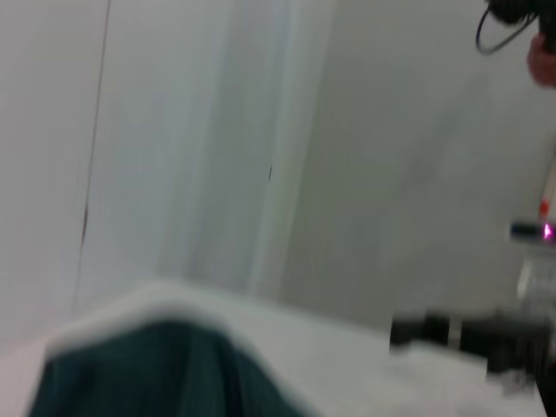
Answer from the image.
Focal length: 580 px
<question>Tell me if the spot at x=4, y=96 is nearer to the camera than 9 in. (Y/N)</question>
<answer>N</answer>
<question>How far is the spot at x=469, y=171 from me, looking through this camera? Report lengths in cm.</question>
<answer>156.9</answer>
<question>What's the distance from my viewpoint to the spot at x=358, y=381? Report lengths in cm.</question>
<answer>70.3</answer>
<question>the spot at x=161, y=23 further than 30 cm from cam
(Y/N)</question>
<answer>Y</answer>
